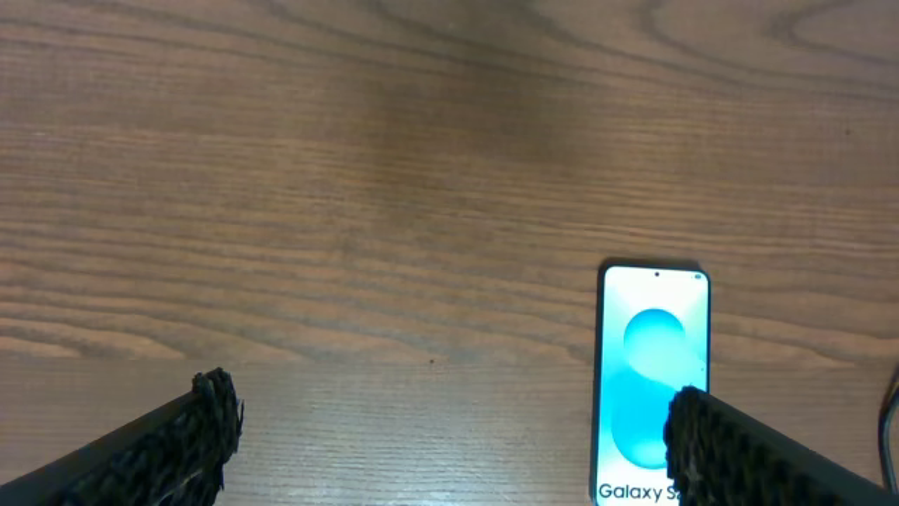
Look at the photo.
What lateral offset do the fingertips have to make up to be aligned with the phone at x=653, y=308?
right: 132 mm
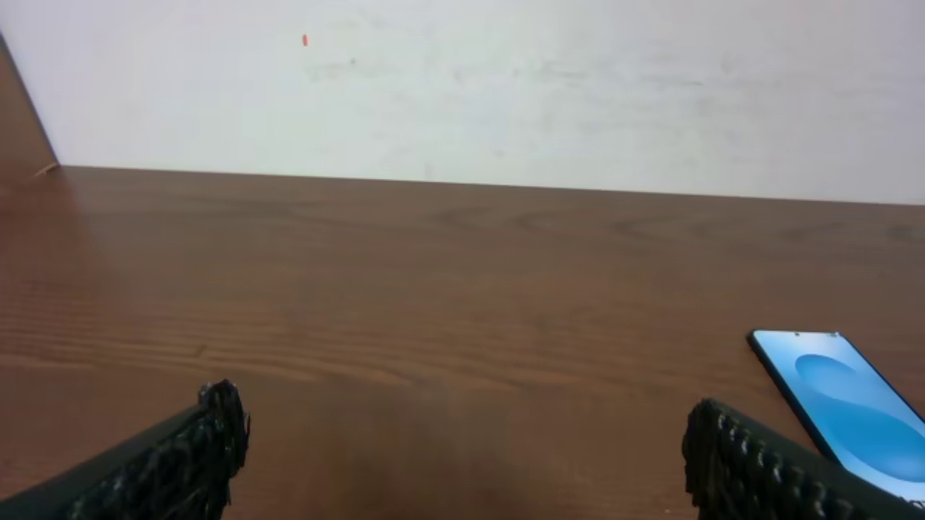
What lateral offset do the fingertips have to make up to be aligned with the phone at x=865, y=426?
right: 253 mm
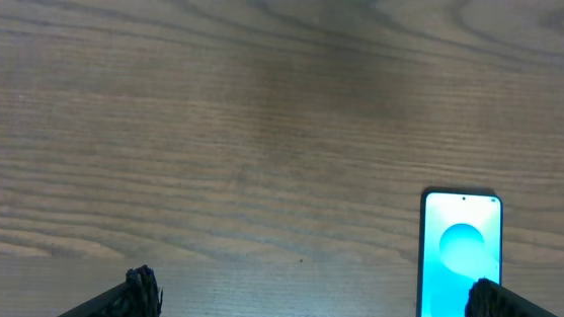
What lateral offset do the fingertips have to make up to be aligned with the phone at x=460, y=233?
right: 134 mm
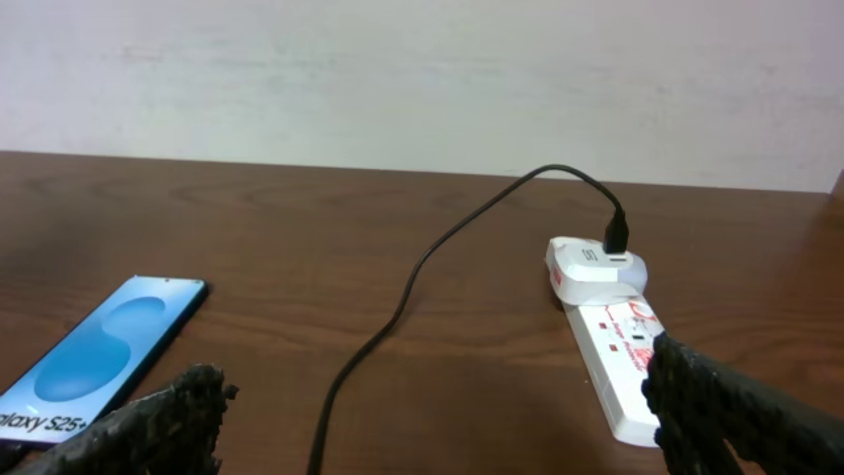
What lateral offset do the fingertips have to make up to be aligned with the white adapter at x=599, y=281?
right: 134 mm
